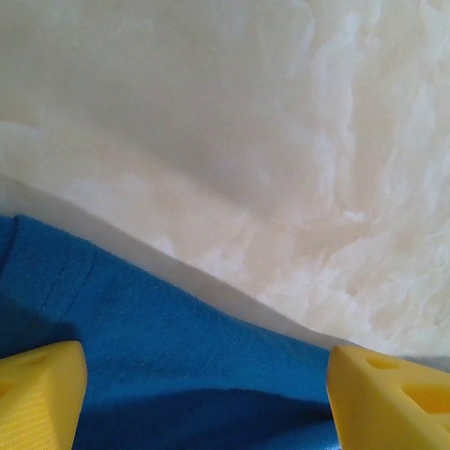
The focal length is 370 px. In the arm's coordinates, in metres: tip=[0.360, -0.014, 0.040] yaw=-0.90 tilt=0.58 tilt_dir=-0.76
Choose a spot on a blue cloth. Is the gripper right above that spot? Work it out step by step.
Blue cloth: at (186, 375)
Going straight down, the gripper lands at: (174, 327)
Gap right in the picture ≈ 0.004 m
Gap up in the picture ≈ -0.021 m
Picture right, in the arm's axes = (cos(yaw), sin(yaw)) = (cos(-0.90), sin(-0.90)) = (0.622, -0.783)
Picture up, in the arm's axes = (-sin(yaw), cos(yaw)) = (0.783, 0.622)
Move = gap right · picture right + gap up · picture up = 0.004 · (0.622, -0.783) + (-0.021) · (0.783, 0.622) = (-0.014, -0.016) m
New position = tip + move = (0.360, -0.014) + (-0.014, -0.016) = (0.346, -0.030) m
Length of the move = √((-0.014)² + (-0.016)²) = 0.021 m
Lined up (within 0.02 m)? 0.021 ≥ 0.02, so no
